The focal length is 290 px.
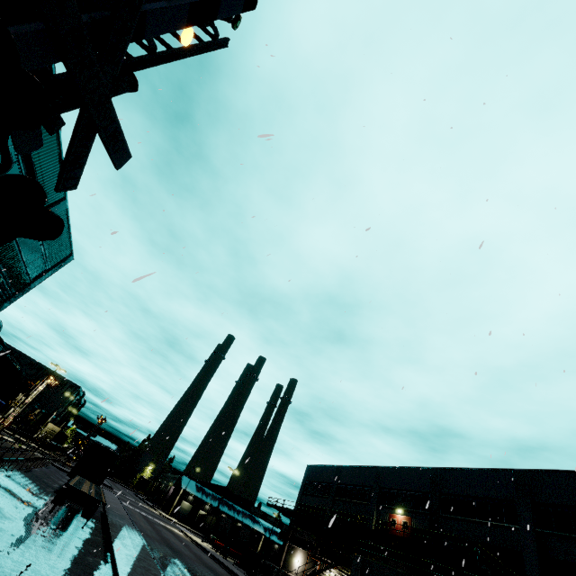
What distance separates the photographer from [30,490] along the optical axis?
18219 millimetres

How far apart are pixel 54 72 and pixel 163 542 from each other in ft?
115

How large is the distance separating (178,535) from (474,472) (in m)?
37.8

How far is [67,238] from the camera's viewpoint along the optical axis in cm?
2564

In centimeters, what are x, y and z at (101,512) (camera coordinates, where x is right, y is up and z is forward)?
(-1618, -1946, 2495)

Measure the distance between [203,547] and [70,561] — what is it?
1338 inches

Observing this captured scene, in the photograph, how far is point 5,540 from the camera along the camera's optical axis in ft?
31.1

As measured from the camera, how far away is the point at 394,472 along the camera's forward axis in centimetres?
3403

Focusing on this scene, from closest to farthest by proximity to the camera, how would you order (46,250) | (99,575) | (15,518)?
(99,575), (15,518), (46,250)

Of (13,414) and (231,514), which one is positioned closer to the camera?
(13,414)

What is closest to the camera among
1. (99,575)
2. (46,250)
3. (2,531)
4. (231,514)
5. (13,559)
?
(13,559)

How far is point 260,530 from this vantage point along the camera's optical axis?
71.8 m

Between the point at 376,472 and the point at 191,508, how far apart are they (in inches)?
2332

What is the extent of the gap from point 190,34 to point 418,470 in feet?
130

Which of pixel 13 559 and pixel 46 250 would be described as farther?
pixel 46 250

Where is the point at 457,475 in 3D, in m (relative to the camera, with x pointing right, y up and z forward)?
(16.53, -18.28, 28.06)

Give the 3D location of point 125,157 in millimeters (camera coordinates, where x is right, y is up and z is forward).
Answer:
(-1984, 1588, 3518)

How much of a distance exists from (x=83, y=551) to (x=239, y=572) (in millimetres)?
26023

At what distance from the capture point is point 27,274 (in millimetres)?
24109

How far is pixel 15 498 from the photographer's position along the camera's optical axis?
14148mm

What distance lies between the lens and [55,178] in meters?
19.9

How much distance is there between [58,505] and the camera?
18703 mm
